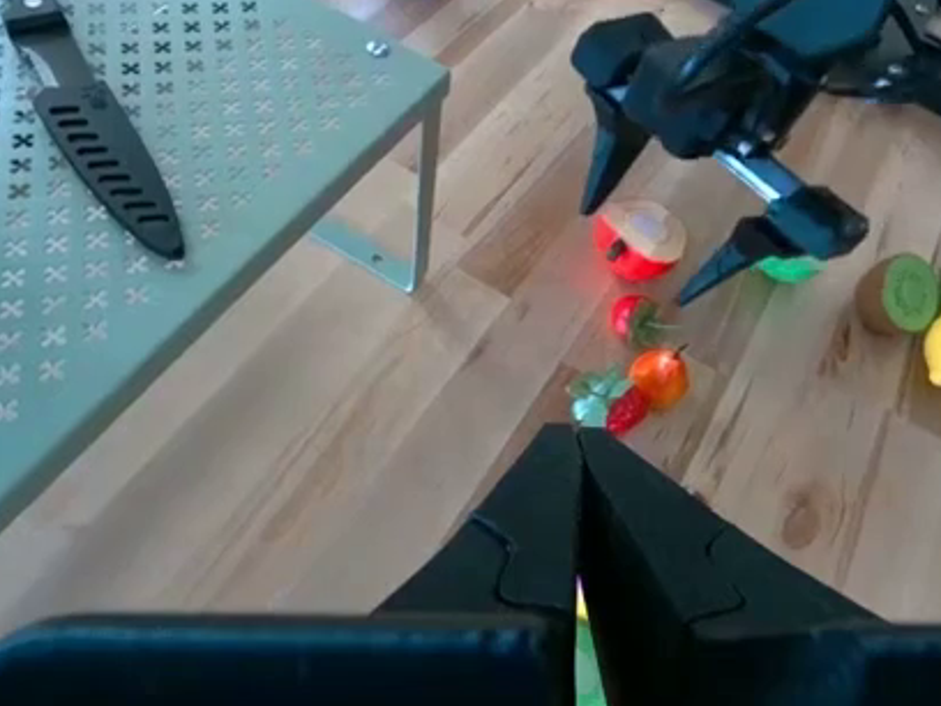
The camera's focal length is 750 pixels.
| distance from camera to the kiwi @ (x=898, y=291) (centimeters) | 44.5 |
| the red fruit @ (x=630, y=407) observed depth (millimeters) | 383 |
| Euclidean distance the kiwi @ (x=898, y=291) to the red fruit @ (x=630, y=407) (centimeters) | 19.4 |
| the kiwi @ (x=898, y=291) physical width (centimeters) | 4.9 |
